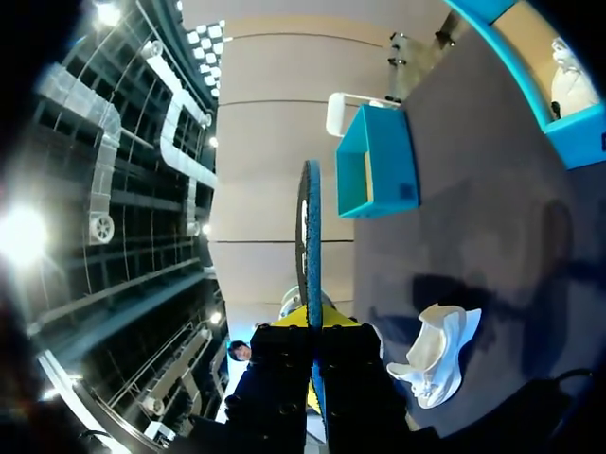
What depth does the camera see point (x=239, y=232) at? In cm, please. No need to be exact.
~172cm

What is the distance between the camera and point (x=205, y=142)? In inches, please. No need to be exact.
~191in

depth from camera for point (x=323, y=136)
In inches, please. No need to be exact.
~72in

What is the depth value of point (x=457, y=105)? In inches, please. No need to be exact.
~11in

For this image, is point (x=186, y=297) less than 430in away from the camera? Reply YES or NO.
YES

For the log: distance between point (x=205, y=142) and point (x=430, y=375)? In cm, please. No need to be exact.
~651cm

